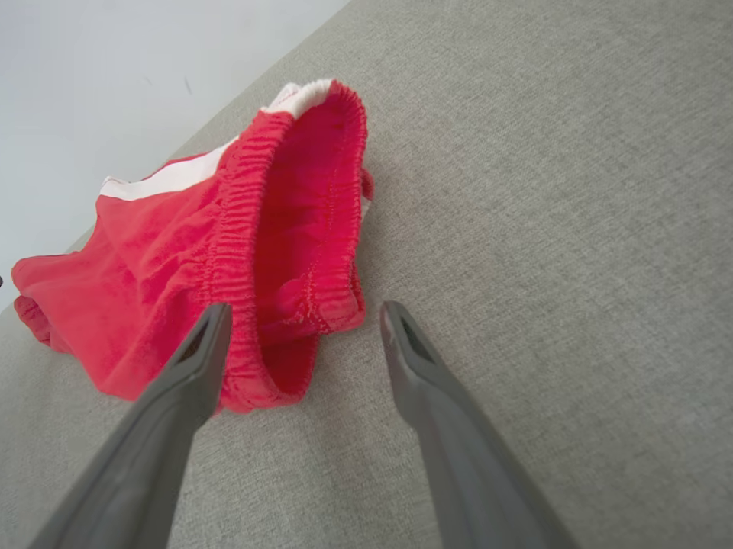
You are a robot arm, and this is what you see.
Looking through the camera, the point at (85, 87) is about 409 millimeters away.
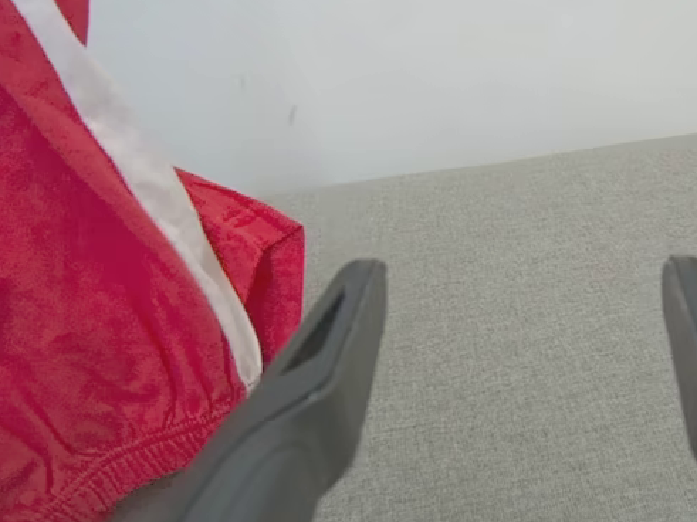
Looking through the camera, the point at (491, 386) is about 304 millimeters away.
